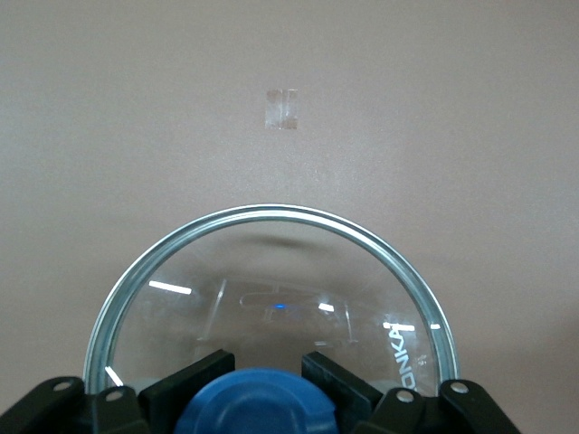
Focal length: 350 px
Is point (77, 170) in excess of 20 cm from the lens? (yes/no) Yes
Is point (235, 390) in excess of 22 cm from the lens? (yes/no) No
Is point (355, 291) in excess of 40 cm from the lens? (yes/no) No
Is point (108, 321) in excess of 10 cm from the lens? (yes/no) Yes
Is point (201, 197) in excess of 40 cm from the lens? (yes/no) No
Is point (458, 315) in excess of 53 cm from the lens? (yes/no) No
